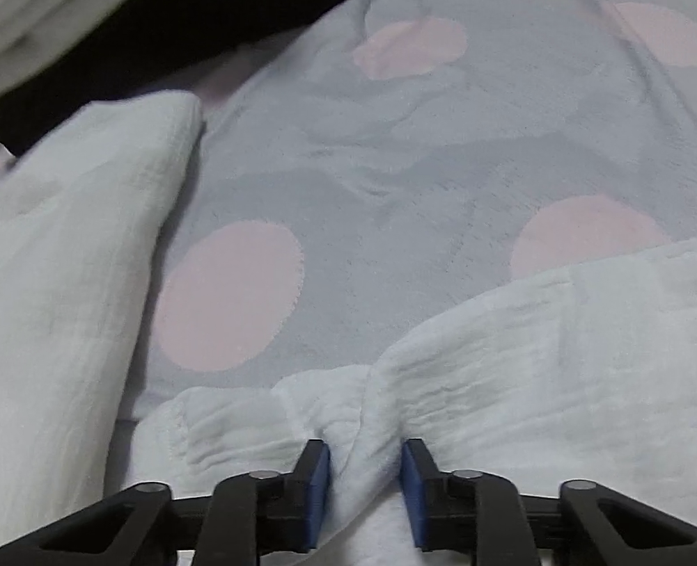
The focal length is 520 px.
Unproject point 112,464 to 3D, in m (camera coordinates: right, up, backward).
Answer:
(-0.093, -0.069, -0.179)

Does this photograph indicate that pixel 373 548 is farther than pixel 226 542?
Yes

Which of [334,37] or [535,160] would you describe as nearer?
[535,160]

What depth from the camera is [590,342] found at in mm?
137

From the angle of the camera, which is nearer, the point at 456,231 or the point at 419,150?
the point at 456,231

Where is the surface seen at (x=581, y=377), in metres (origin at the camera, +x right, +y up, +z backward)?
(0.065, -0.025, -0.132)

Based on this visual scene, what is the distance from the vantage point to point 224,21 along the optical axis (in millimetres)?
312

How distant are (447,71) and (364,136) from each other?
0.194ft

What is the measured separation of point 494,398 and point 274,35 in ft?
0.95

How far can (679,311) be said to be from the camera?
0.14m

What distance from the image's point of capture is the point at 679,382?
4.91 inches

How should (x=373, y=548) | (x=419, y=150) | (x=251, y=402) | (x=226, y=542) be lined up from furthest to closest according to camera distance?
(x=419, y=150) > (x=251, y=402) > (x=373, y=548) > (x=226, y=542)

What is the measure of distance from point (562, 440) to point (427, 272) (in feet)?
0.26

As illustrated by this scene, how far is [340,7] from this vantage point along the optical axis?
1.027ft

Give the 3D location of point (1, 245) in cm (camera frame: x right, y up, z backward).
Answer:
(-20.1, 2.6, -25.3)

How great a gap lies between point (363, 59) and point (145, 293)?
0.17m

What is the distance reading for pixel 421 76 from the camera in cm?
25.0

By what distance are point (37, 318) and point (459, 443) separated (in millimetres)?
171

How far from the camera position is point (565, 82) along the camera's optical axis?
219 millimetres

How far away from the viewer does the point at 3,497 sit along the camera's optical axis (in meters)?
0.14

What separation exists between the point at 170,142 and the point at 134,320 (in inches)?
3.95

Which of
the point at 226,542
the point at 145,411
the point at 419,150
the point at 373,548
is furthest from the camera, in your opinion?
the point at 419,150

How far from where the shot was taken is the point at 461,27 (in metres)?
0.27
